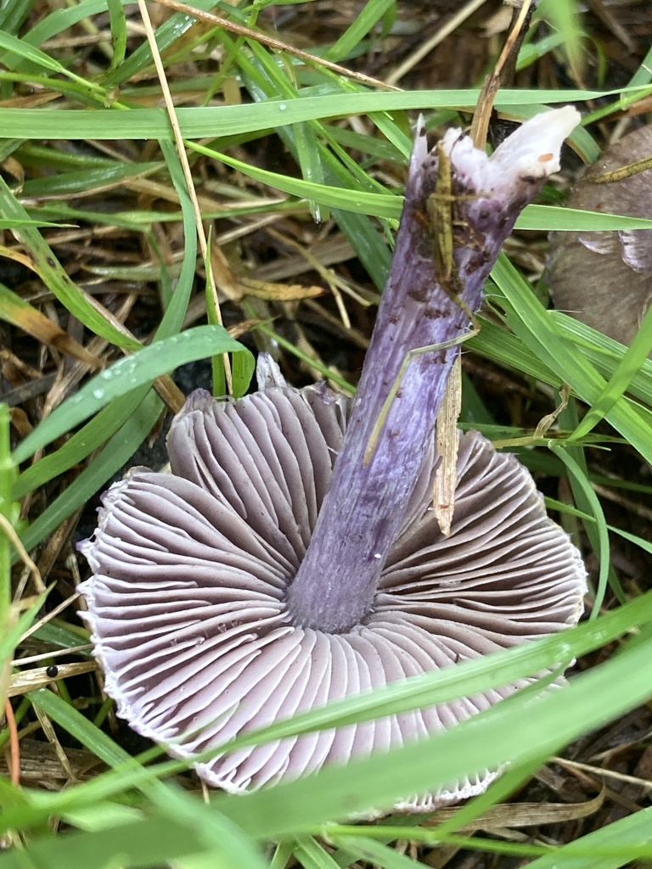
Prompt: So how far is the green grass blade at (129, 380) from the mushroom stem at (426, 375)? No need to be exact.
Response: about 1 inch

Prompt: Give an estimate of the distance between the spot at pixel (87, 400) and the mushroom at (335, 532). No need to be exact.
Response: about 1 inch

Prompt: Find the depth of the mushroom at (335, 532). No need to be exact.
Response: about 4 inches

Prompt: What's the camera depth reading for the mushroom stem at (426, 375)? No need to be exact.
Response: about 4 inches

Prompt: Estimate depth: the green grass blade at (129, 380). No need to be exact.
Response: about 4 inches

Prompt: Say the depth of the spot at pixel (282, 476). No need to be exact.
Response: about 4 inches

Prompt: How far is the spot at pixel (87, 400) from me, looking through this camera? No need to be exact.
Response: about 4 inches

